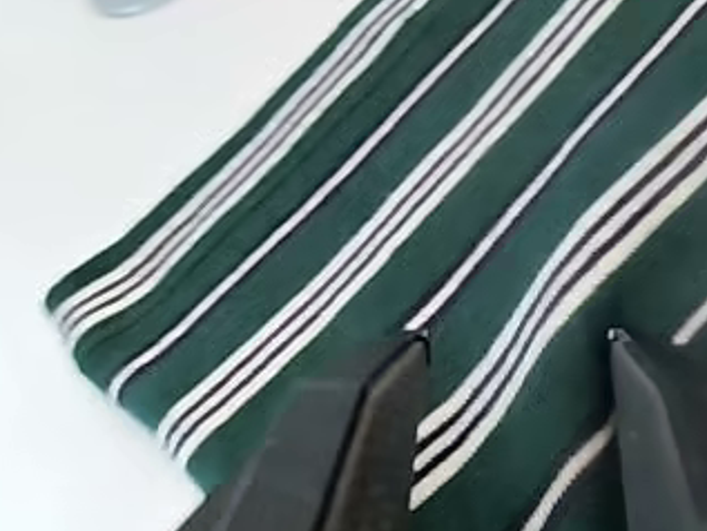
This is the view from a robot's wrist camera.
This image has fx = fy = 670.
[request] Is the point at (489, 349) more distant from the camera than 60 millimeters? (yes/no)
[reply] Yes
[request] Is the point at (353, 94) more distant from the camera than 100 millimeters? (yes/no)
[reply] Yes
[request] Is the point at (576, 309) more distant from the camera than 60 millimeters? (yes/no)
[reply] Yes
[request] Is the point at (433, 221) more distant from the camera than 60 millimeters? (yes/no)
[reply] Yes
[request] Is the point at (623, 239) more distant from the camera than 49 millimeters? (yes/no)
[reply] Yes
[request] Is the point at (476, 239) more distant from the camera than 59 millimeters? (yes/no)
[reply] Yes
